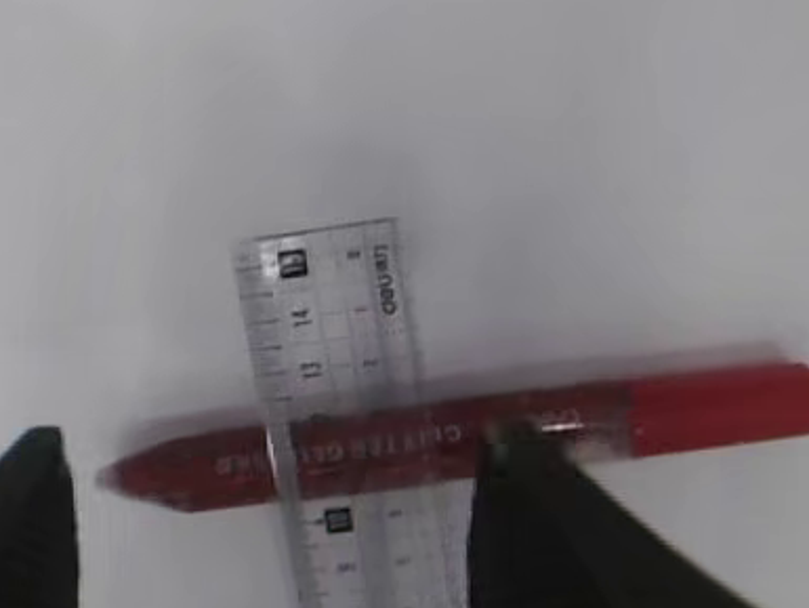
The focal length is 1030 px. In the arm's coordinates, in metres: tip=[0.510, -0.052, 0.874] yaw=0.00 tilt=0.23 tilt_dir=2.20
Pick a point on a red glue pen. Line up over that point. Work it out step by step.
Red glue pen: pixel (463, 436)
Spot straight below the gripper: (308, 301)
Offset right in the picture ≈ 0.027 m
Offset up in the picture ≈ -0.026 m
Picture right, in the arm's axes = (cos(yaw), sin(yaw)) = (cos(0.00), sin(0.00)) = (1.000, 0.000)
Picture up, in the arm's axes = (-sin(yaw), cos(yaw)) = (0.000, 1.000)
Move = offset right × picture right + offset up × picture up = 0.027 × (1.000, 0.000) + (-0.026) × (0.000, 1.000) = (0.027, -0.026) m
New position = tip + move = (0.510, -0.052) + (0.027, -0.026) = (0.537, -0.078) m
Distance to move = √(0.027² + (-0.026)²) = 0.037 m
Lined up to begin with (within 0.02 m)? 0.037 ≥ 0.02, so no
